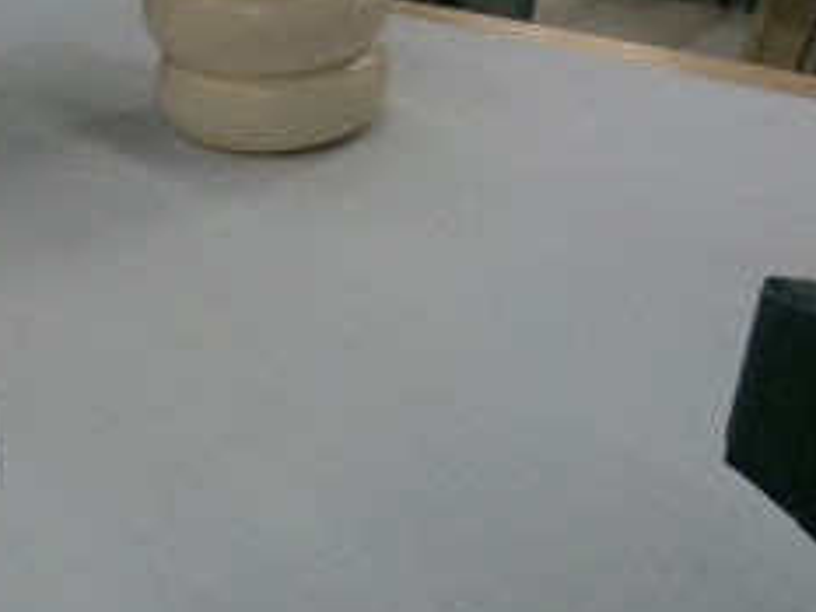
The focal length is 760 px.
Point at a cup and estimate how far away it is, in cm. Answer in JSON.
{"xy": [271, 22], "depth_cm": 28.3}
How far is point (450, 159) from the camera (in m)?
0.31
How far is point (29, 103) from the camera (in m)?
0.37
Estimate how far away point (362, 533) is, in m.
0.17
